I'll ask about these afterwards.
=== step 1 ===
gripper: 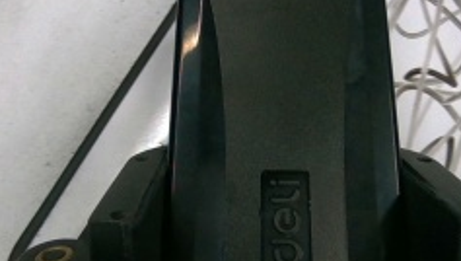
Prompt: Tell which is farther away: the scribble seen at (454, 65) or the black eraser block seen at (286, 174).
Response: the scribble

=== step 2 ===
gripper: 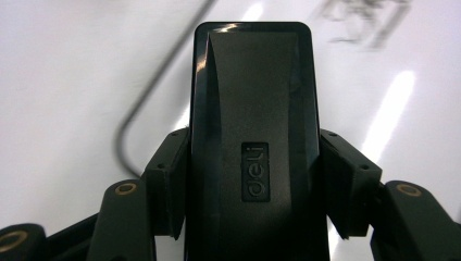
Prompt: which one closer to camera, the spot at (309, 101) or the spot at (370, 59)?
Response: the spot at (309, 101)

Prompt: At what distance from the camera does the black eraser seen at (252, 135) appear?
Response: ~8.0cm

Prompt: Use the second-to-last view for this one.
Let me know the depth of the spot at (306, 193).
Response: ~7.7cm

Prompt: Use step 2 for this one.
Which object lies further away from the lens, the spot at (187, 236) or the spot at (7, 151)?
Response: the spot at (7, 151)

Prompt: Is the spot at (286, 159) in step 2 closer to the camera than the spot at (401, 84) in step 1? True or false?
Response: true

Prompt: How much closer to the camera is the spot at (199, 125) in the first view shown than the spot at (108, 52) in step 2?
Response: 5.7cm

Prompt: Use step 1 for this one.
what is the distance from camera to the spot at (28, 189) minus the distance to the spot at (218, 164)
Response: ~4.5cm

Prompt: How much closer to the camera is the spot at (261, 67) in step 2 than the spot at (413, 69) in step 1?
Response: 4.1cm

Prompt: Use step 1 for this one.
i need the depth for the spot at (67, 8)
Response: ~14.4cm

